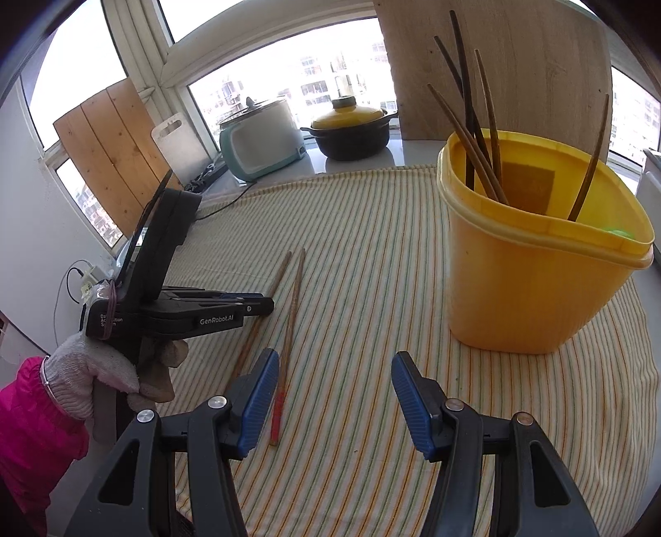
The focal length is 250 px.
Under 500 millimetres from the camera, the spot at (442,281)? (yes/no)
yes
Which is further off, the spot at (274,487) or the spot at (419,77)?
the spot at (419,77)
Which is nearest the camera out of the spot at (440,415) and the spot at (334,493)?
the spot at (440,415)
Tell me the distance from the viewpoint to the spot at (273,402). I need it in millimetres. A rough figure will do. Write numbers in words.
two hundred one millimetres
